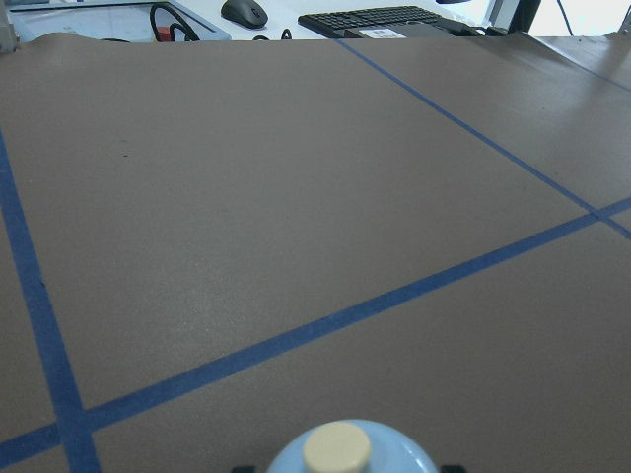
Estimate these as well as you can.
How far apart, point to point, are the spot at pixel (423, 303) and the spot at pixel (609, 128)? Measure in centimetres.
The spot at pixel (423, 303) and the spot at pixel (609, 128) are 44.0 cm apart.

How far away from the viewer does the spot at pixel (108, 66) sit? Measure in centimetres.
In this image, the depth of the spot at pixel (108, 66) is roughly 42.6 cm.

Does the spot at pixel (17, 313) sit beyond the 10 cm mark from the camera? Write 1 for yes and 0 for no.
1

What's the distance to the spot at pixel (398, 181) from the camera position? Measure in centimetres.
The z-distance from the camera to the spot at pixel (398, 181) is 36.3 cm.

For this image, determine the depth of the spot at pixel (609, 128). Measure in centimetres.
The spot at pixel (609, 128) lies at roughly 54.7 cm from the camera.

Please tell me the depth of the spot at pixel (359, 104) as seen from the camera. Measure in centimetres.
In camera coordinates, the spot at pixel (359, 104) has a depth of 46.3 cm.

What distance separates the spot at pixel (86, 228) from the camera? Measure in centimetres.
Looking through the camera, the spot at pixel (86, 228) is about 26.2 cm away.

